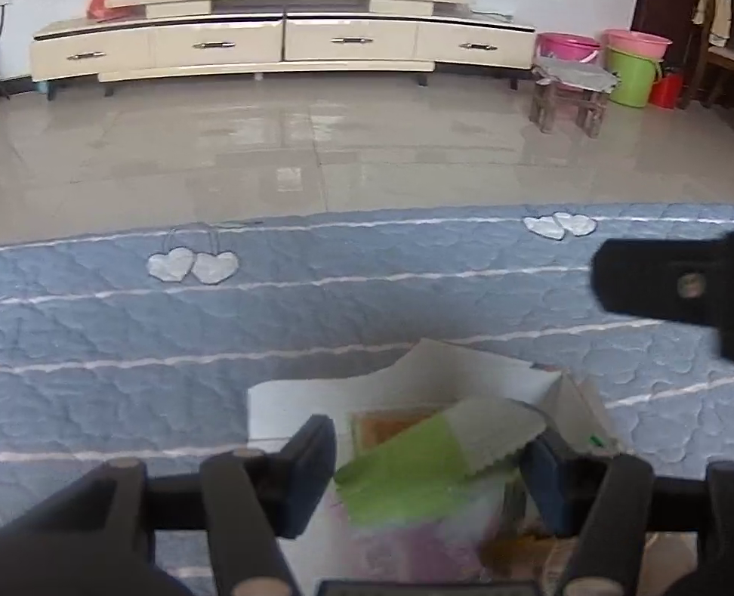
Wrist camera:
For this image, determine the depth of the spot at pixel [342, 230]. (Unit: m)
Close to 0.405 m.
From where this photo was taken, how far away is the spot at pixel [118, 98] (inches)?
Estimated at 82.7 in.
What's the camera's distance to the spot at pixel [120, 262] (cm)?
The spot at pixel [120, 262] sits about 36.1 cm away.
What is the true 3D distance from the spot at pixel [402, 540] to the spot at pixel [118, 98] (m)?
Just about 2.351 m.
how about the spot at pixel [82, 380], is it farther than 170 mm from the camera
Yes.
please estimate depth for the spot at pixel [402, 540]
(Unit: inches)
Its depth is about 8.1 in.
